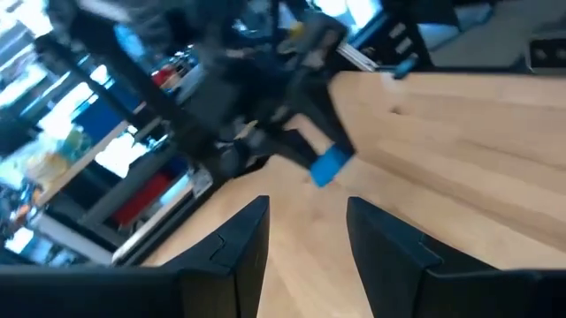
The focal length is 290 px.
Tell me the sideways offset of the blue block at (329, 164) relative to the end effector. Answer in inches. right: 1.1
how far do I still have to push forward to be even with the blue block at (329, 164)
Answer in inches. 5.5
